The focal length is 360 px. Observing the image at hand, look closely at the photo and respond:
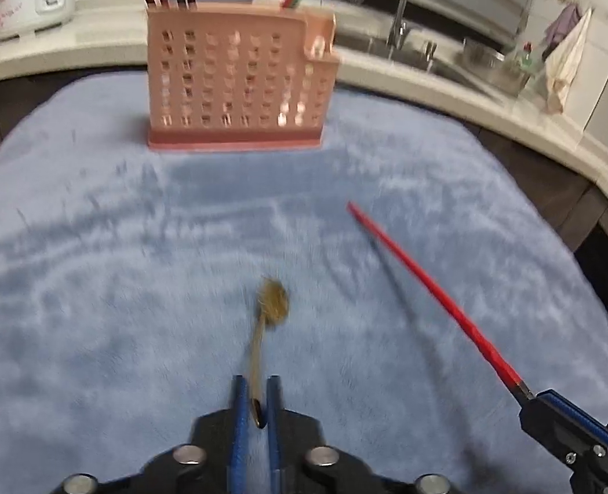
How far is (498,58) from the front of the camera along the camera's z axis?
2.915ft

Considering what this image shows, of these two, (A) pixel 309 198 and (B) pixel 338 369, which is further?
(A) pixel 309 198

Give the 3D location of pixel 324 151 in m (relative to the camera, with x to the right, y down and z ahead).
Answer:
(0.024, -0.104, 0.377)

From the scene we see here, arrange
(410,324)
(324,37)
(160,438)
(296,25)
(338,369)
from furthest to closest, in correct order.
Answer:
(324,37) → (296,25) → (410,324) → (338,369) → (160,438)

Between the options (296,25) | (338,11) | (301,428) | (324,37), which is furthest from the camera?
(338,11)

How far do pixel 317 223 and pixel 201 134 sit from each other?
14.9 cm

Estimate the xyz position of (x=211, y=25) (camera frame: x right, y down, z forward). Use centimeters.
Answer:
(-7.0, -19.0, 25.3)

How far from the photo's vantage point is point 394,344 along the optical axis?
0.707ft

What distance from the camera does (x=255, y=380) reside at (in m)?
0.171

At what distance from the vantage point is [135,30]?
54.8 cm

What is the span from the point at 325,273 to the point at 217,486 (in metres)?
0.186

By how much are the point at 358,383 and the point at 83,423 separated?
0.150 metres

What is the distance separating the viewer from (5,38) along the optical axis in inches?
20.75

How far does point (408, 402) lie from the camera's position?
188 mm

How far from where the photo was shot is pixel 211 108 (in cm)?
31.1

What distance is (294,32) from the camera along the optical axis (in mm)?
280

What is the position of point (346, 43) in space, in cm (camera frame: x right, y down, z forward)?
(14.9, -63.6, 98.1)

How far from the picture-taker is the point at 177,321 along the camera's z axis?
0.191 m

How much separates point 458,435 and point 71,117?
0.504 metres

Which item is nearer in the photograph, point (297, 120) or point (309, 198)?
point (309, 198)

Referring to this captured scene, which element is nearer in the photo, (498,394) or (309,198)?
(498,394)

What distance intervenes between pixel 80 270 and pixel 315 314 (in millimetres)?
154

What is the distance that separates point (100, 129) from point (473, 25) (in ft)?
4.390
